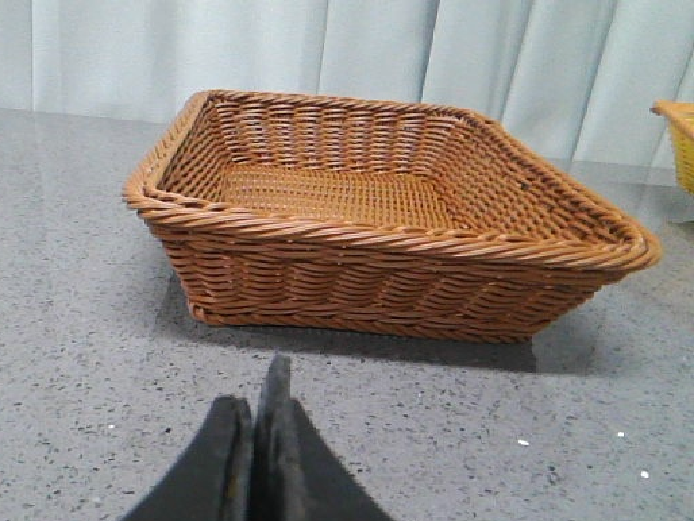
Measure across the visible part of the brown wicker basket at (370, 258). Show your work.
Real span: about 23.8 cm
Opposite edges: (125, 201), (652, 235)
Span in the image = sqrt((652 - 125)^2 + (235 - 201)^2) = 528 px
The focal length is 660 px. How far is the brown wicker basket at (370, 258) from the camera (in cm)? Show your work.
Depth = focal length * real span / span in the image = 660 * 23.8 / 528 = 29.8 cm
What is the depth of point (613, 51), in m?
0.730
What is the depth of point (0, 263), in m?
0.372
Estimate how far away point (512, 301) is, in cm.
30.2
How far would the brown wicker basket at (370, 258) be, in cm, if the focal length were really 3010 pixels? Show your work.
Depth = focal length * real span / span in the image = 3010 * 23.8 / 528 = 135.7 cm
